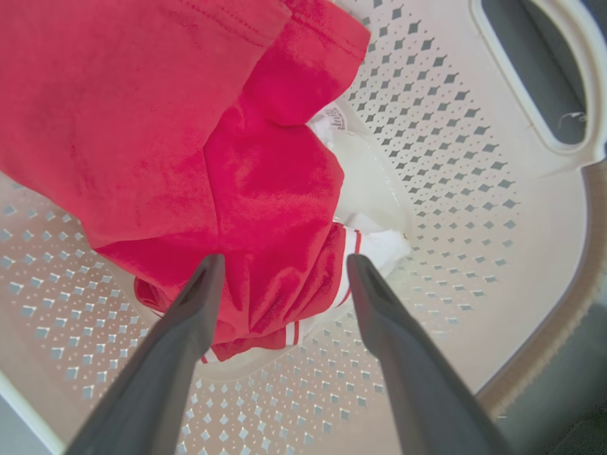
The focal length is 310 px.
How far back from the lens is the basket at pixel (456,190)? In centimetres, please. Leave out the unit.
20.8
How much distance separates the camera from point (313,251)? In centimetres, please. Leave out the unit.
16.0
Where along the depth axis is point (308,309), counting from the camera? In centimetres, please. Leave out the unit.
17.0
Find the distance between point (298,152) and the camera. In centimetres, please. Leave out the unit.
17.2
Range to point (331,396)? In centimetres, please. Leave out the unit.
18.3
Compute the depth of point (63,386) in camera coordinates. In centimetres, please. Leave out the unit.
15.0
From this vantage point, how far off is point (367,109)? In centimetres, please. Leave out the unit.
23.1
